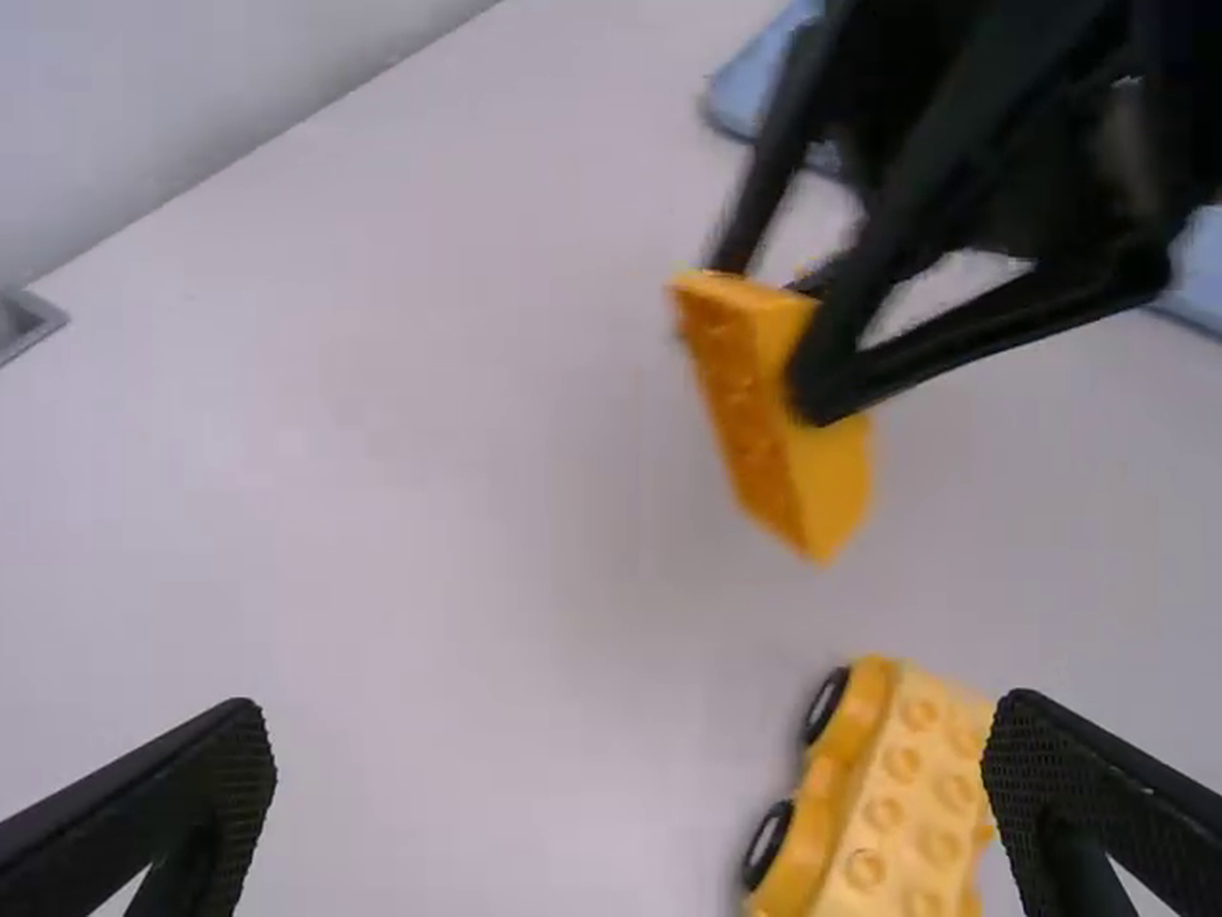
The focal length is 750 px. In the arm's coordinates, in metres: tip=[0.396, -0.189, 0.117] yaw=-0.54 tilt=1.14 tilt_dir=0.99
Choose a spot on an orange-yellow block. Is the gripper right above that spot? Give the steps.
Orange-yellow block: pixel (745, 423)
Where the gripper would land: (587, 915)
Error right in the picture ≈ 0.024 m
Error up in the picture ≈ 0.065 m
Picture right, in the arm's axes = (cos(yaw), sin(yaw)) = (cos(-0.54), sin(-0.54)) = (0.858, -0.514)
Picture up, in the arm's axes = (-sin(yaw), cos(yaw)) = (0.514, 0.858)
Move = error right · picture right + error up · picture up = 0.024 · (0.858, -0.514) + 0.065 · (0.514, 0.858) = (0.054, 0.043) m
Goal = tip + move = (0.396, -0.189) + (0.054, 0.043) = (0.450, -0.146) m
Distance to move = √(0.054² + 0.043²) = 0.069 m
Lined up (within 0.02 m)? 0.069 ≥ 0.02, so no
